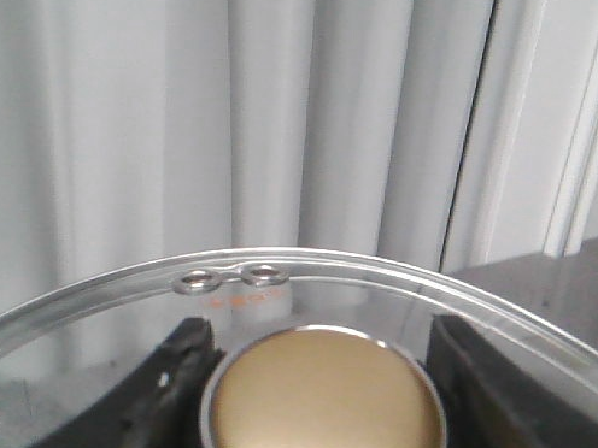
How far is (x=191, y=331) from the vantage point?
10.5 cm

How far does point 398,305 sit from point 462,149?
21.15 inches

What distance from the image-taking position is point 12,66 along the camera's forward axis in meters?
0.463

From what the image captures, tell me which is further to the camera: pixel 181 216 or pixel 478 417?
pixel 181 216

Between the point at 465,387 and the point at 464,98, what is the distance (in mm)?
641

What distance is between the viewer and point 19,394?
184 millimetres

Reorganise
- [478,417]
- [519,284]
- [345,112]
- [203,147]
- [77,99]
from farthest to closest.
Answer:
[519,284] > [345,112] > [203,147] > [77,99] > [478,417]

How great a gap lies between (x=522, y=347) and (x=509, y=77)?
56.4 cm

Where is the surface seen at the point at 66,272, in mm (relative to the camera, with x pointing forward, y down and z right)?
(547, 44, -209)

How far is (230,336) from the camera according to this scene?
0.687ft

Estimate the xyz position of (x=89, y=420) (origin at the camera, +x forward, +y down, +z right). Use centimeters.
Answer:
(7.6, 2.5, -2.6)

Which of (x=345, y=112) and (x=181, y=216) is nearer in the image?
(x=181, y=216)

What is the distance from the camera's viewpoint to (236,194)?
1.965 feet

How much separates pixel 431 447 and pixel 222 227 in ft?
1.677

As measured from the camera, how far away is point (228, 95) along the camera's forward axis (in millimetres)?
534

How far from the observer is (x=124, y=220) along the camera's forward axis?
0.529 meters

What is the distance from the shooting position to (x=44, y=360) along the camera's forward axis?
0.192 m

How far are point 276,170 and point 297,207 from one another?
2.16 inches

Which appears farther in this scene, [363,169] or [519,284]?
[519,284]

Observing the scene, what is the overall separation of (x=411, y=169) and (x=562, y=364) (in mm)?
540

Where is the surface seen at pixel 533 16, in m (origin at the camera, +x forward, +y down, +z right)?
(0.665, -0.235, 0.265)

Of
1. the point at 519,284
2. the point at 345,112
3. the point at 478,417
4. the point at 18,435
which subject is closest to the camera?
the point at 478,417

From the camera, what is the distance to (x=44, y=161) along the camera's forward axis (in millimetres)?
505
